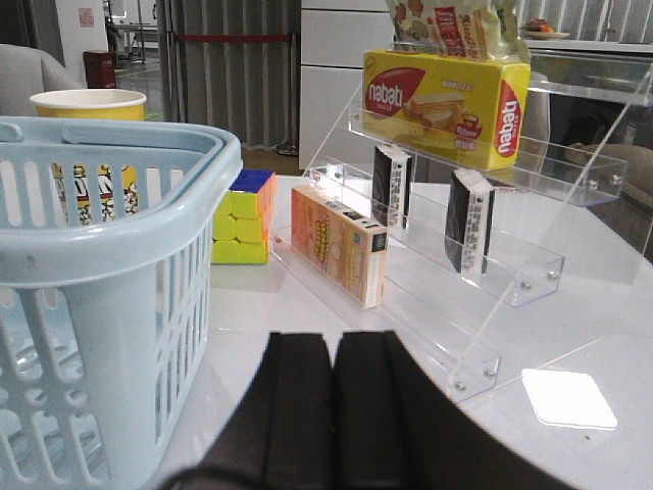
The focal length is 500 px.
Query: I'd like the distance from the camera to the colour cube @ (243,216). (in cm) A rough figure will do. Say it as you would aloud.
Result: Fifty-six centimetres
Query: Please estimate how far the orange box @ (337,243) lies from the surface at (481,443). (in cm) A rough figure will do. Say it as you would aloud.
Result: Forty-four centimetres
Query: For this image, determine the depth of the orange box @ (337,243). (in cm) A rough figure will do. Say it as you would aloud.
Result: Fifty-two centimetres
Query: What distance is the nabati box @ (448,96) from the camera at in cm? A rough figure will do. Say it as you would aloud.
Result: Forty-seven centimetres
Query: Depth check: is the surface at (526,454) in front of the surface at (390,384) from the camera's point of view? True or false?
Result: False
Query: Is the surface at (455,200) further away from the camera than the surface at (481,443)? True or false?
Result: True
